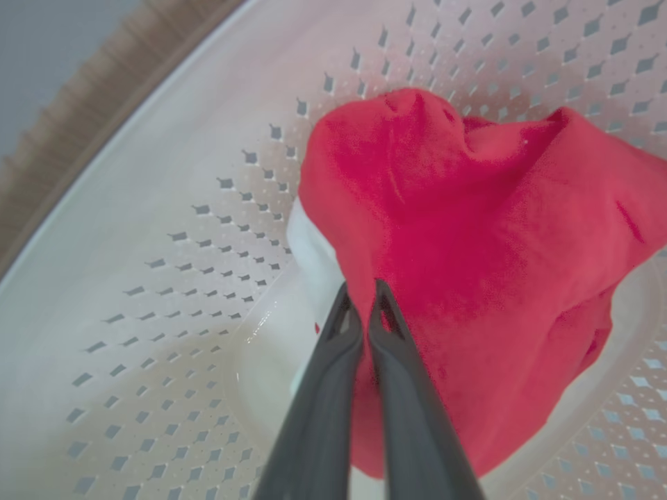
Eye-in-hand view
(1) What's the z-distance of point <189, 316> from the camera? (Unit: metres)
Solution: 0.181
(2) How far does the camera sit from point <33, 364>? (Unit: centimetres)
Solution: 12.3
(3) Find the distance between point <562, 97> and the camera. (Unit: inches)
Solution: 5.2
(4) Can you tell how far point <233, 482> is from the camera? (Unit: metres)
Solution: 0.198
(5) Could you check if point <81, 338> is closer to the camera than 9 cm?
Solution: No.
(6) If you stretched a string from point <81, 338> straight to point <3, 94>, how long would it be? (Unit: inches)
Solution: 13.1
